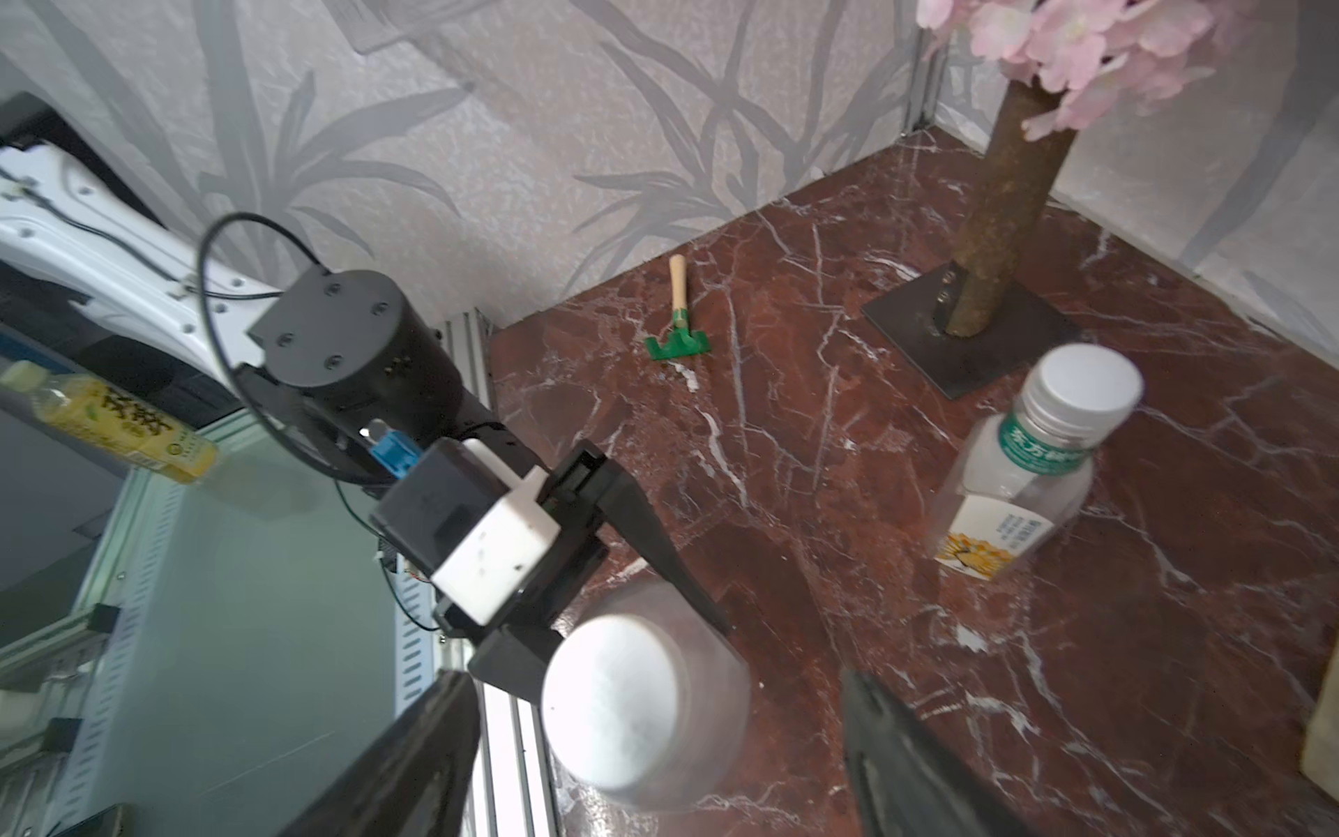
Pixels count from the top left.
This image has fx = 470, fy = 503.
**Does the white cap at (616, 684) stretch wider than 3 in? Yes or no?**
No.

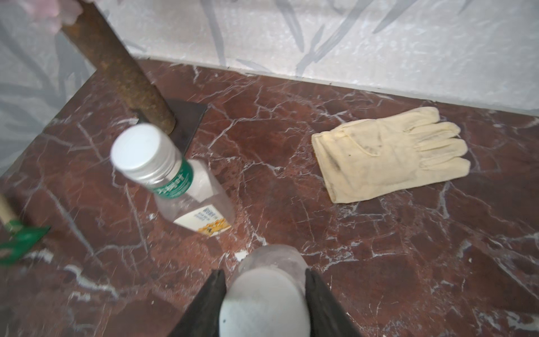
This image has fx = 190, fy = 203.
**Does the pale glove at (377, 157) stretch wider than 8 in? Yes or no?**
No.

